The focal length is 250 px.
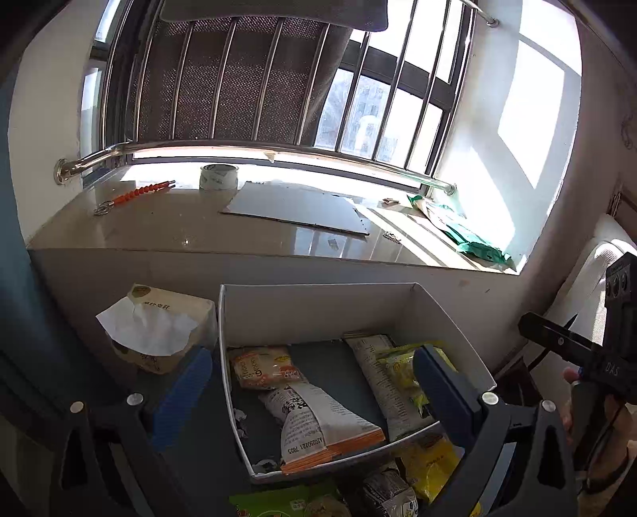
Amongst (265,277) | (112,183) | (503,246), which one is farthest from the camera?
(503,246)

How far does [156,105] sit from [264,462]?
33.40 inches

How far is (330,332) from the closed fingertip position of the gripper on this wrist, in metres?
0.244

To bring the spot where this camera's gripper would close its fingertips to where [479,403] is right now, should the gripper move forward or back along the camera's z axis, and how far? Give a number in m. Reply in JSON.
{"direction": "back", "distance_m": 0.069}

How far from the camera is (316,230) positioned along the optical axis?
43.7 cm

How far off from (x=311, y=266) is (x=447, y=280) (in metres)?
0.300

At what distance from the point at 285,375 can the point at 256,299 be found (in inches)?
3.85

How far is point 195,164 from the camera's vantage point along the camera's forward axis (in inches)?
26.81

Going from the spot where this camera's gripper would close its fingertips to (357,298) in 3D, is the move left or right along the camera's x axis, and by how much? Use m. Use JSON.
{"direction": "right", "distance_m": 0.062}

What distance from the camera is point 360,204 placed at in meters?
0.616

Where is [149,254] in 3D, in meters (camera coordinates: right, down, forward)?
(-0.235, -0.030, 0.292)

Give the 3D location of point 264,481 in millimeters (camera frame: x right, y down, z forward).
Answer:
(-37, 152, 131)

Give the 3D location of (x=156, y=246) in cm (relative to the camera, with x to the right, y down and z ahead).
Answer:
(-22.9, -4.2, 30.1)

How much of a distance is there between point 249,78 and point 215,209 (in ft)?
1.394

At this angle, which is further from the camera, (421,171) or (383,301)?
(421,171)

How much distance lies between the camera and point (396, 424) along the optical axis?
0.849 ft

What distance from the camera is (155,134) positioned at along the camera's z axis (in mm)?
524

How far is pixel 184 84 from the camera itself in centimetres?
45.6

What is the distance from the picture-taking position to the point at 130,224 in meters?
0.331

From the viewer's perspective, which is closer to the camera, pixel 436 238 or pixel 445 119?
pixel 436 238

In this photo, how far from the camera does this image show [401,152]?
28.33 inches

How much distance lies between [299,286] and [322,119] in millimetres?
594

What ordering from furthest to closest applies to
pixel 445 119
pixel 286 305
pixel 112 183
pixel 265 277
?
pixel 445 119, pixel 112 183, pixel 265 277, pixel 286 305

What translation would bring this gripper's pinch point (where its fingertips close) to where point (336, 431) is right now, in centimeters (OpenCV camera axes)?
(1.8, 8.6, 3.1)

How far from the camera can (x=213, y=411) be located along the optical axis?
0.253 m

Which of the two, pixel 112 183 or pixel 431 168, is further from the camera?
pixel 431 168

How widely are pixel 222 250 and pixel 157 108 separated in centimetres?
57.5
